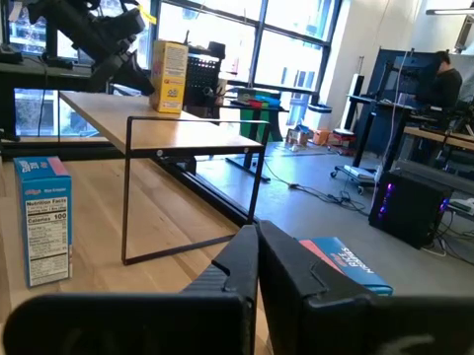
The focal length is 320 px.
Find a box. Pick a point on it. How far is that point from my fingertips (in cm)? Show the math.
Where the fingertips would meet: at (259, 231), depth: about 10.9 cm
Box: at (42, 177), depth: about 30.1 cm
Forward = object depth - fingertip depth = 30.1 - 10.9 = 19.2 cm
Right of the fingertips: about -18.6 cm
Down from the fingertips: about -1.7 cm
Distance = sqrt(forward^2 + right^2 + down^2) = sqrt(19.2^2 + (-18.6)^2 + (-1.7)^2) = 26.8 cm
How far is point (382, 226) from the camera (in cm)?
274.6
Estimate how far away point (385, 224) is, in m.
2.728
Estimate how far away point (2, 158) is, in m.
0.623
